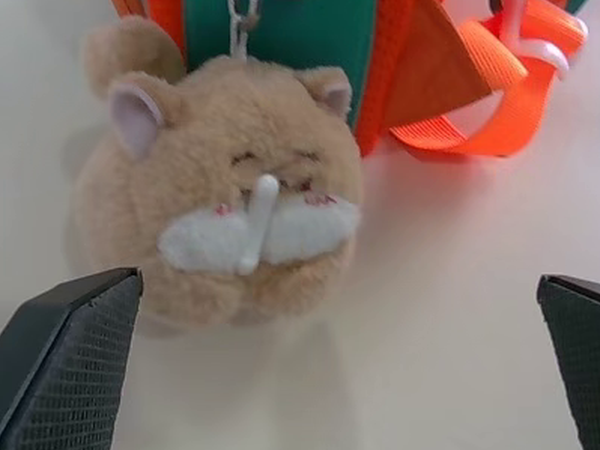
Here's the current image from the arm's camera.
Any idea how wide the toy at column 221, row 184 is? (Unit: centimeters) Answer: 7.8 cm
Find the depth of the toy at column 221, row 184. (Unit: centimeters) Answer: 15.1 cm
